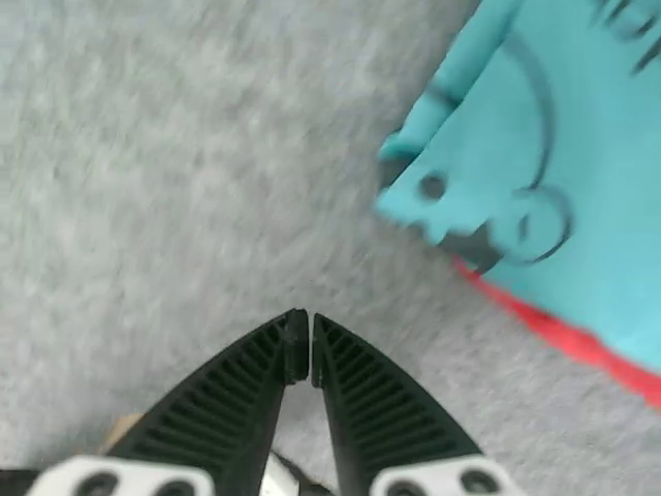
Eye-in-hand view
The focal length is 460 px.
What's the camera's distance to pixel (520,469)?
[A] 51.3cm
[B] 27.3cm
[B]
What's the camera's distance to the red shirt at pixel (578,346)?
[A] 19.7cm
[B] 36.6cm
[A]
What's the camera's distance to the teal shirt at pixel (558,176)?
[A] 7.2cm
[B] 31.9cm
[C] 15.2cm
[C]
